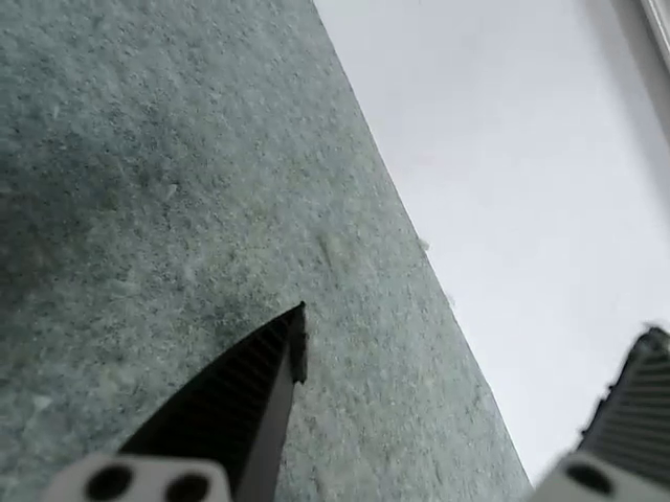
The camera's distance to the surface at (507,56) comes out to 17.3 inches.
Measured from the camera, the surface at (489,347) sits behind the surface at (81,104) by 11.3 inches.
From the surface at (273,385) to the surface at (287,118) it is 12.0 inches.
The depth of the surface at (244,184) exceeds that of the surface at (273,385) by 7.7 inches.
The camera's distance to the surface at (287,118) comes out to 14.8 inches.
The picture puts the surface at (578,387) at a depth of 18.8 inches.
